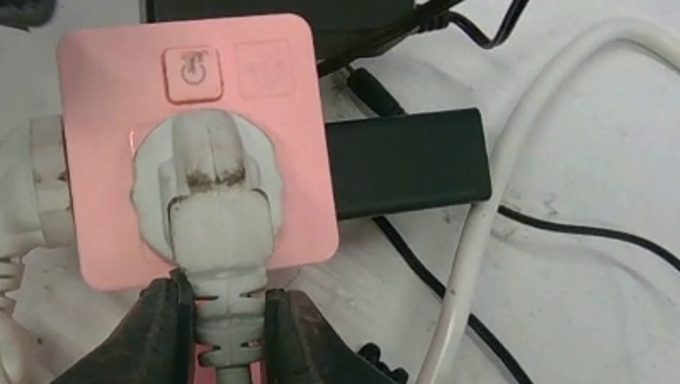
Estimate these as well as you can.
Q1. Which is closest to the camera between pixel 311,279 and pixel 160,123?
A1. Pixel 160,123 is the nearer one.

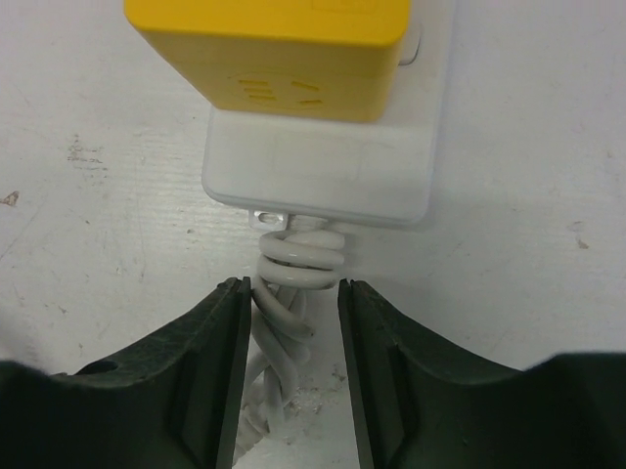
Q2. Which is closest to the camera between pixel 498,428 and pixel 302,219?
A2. Pixel 498,428 is the nearer one.

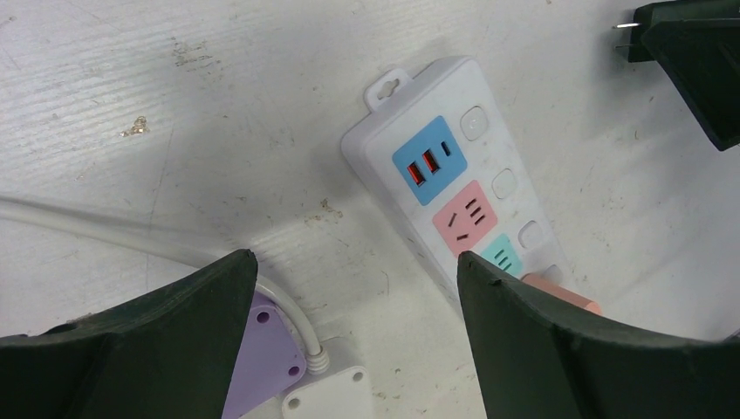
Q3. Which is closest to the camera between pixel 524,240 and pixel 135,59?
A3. Pixel 135,59 is the nearer one.

